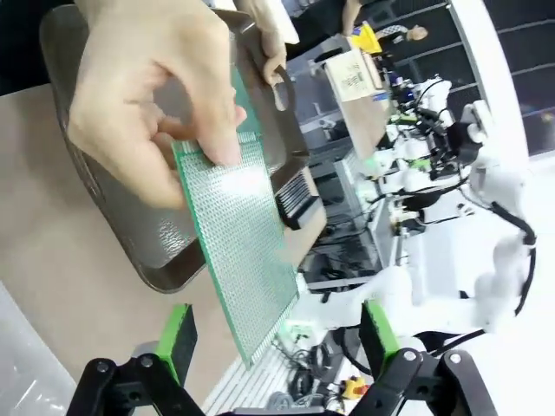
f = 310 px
the spot at pixel (244, 75) vs the spot at pixel (527, 118) farther ... The spot at pixel (527, 118)
depth excess of the spot at pixel (26, 298) over the spot at pixel (126, 80) ... 0.5 ft
sensor-to-spot at pixel (403, 227) distance ... 8.7 ft
the spot at pixel (333, 270) z-depth ... 9.9 ft
range to the spot at pixel (495, 64) ... 13.3 ft
